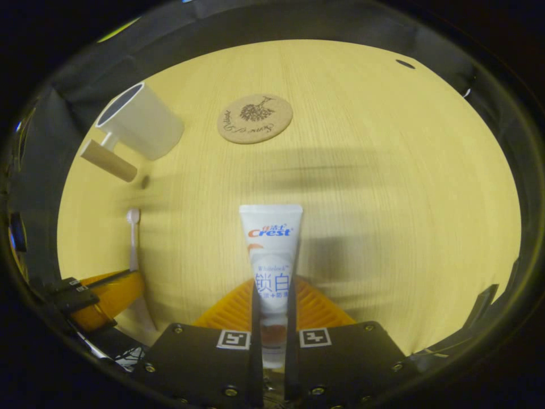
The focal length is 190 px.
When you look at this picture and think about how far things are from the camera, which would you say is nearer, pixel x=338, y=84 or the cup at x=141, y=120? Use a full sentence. Measured from the camera, the closer of pixel x=338, y=84 and the cup at x=141, y=120 is the cup at x=141, y=120.
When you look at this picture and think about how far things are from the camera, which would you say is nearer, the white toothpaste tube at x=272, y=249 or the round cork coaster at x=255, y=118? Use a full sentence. Measured from the camera, the closer of the white toothpaste tube at x=272, y=249 and the round cork coaster at x=255, y=118 is the white toothpaste tube.
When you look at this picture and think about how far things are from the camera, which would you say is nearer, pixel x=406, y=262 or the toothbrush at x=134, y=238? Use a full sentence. Measured from the camera, the closer of pixel x=406, y=262 and the toothbrush at x=134, y=238 is pixel x=406, y=262.
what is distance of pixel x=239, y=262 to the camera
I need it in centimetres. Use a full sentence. The distance from the camera to pixel x=239, y=262 is 15.0 cm.
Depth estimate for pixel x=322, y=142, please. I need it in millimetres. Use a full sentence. In this image, the depth of pixel x=322, y=142 is roughly 169 mm.
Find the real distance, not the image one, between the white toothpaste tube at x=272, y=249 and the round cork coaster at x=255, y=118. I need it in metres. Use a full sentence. The Euclidean distance from the white toothpaste tube at x=272, y=249 to the round cork coaster at x=255, y=118 measures 0.160 m.
